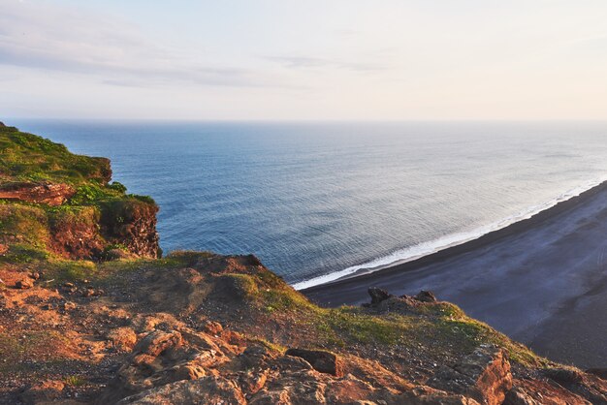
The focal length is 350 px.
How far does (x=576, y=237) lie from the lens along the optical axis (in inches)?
2724

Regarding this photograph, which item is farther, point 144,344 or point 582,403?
point 582,403

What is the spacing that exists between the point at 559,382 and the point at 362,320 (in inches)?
431

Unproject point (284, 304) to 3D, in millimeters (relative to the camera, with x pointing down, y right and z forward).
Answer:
(7071, -1307, 24453)

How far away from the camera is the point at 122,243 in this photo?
1363 inches

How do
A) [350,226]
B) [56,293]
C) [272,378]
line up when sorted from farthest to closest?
1. [350,226]
2. [56,293]
3. [272,378]

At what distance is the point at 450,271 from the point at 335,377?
5019 cm

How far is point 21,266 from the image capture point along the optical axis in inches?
904

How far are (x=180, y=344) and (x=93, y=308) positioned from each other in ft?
31.8

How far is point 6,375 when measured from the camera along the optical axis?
1259cm

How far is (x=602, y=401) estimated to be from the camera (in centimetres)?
1739

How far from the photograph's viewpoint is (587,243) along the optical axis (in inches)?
2611

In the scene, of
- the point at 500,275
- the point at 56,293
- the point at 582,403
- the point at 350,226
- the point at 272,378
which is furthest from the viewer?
the point at 350,226

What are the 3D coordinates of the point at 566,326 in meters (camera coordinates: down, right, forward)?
(14.51, 30.90, 41.53)

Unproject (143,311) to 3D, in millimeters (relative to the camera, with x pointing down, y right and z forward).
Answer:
(6509, -9575, 21109)

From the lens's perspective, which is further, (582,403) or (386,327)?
(386,327)

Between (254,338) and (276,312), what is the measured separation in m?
4.76

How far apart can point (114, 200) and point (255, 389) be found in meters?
32.2

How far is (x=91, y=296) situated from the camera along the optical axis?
70.9 ft

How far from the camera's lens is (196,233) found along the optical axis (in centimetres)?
6644

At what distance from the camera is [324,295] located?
161 ft

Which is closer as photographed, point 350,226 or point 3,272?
point 3,272

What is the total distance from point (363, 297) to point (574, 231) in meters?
53.8
